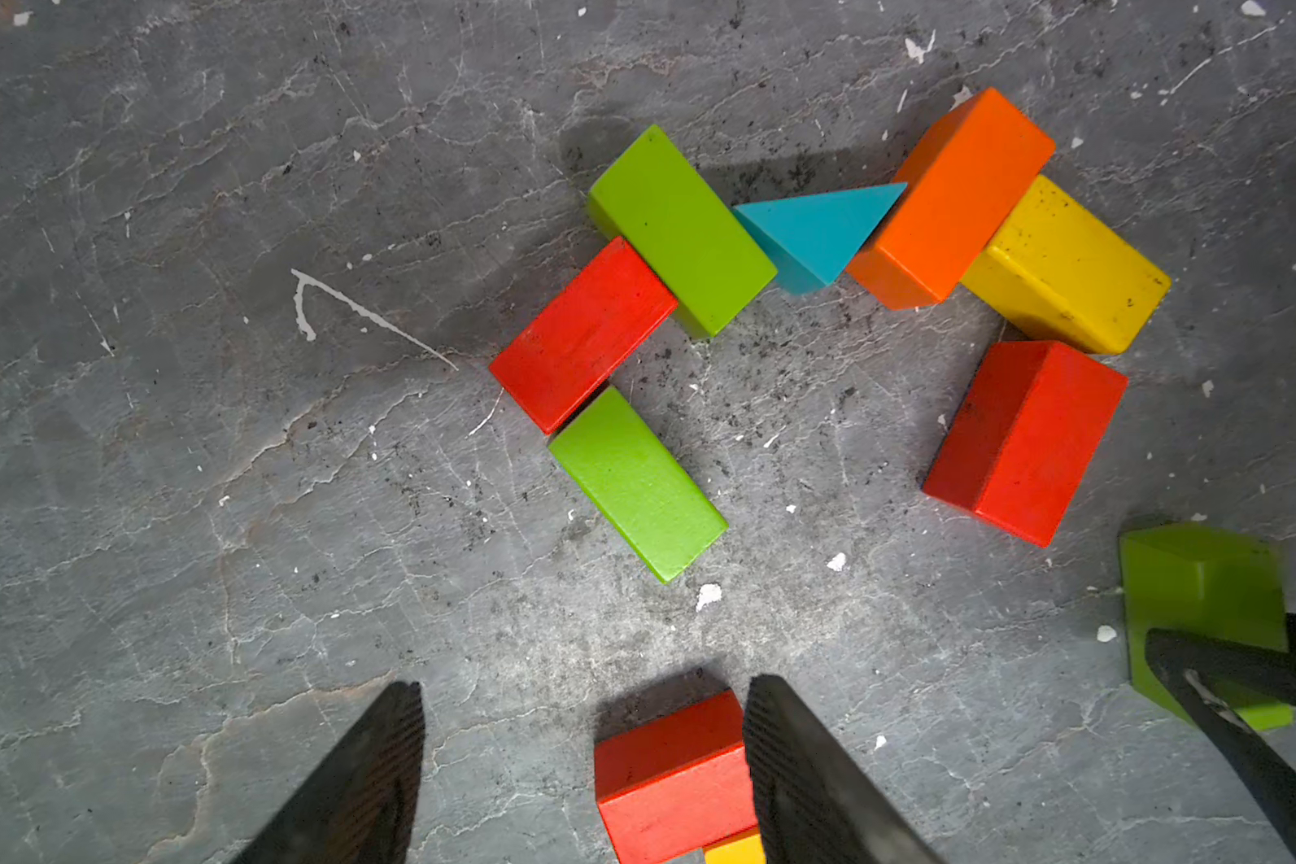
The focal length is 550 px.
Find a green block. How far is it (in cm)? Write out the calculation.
Location: (653, 203)
Opposite edges: (615, 161), (741, 309)
Apparent size = sqrt((741 - 615)**2 + (309 - 161)**2) = 194 px
Physical size ~ 5.9 cm
Depth = focal length * physical size / apparent size = 550 * 5.9 / 194 = 16.7 cm
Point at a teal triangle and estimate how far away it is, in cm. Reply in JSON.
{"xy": [810, 234], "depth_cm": 17.5}
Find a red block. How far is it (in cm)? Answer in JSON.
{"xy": [1044, 397], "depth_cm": 18.0}
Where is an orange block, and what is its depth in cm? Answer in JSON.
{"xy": [968, 173], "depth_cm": 17.4}
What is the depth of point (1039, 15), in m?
0.199
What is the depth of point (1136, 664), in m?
0.215
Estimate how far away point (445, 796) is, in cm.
21.8
